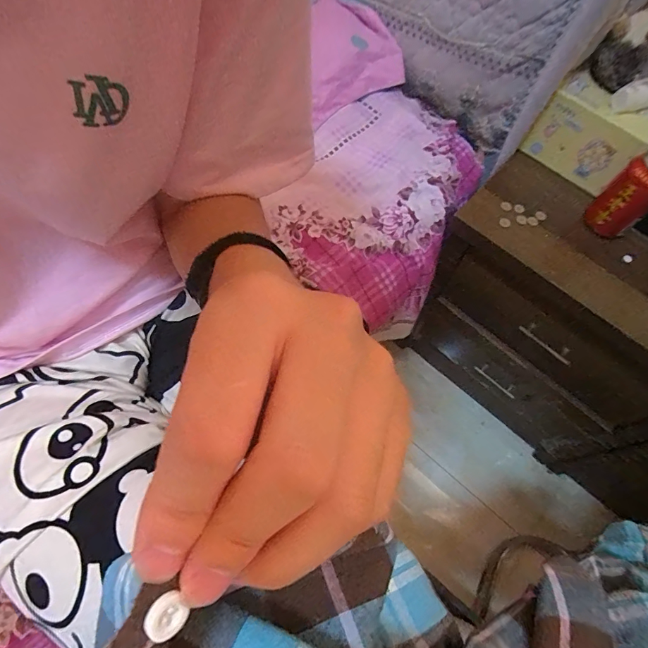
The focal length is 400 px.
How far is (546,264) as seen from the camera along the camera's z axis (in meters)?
0.536

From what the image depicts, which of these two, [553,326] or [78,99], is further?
[553,326]

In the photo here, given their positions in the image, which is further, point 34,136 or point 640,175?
point 640,175

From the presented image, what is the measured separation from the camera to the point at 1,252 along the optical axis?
286 millimetres

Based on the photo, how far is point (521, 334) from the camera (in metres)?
0.671

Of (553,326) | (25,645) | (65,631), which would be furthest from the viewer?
(553,326)

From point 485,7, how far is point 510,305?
416mm

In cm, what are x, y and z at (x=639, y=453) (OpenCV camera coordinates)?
(52.8, 21.8, 64.8)

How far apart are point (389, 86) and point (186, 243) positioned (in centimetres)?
52.9

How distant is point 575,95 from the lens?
1.793 ft

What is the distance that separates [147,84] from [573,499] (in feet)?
3.339

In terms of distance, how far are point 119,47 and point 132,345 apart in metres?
0.237

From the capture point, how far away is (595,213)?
56.7 cm

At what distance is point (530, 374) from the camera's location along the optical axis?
72.2cm

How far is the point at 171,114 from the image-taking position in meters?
0.238

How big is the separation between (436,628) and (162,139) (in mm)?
360

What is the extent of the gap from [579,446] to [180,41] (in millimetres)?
876

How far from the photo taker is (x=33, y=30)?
0.596ft

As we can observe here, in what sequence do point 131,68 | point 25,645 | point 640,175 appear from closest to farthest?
point 131,68 < point 25,645 < point 640,175

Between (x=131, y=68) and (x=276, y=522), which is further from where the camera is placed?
(x=131, y=68)

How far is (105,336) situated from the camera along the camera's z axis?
0.353 meters

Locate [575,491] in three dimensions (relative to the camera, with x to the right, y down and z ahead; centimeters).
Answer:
(55.3, 37.1, 85.4)

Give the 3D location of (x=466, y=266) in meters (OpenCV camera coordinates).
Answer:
(0.239, -0.094, 0.669)
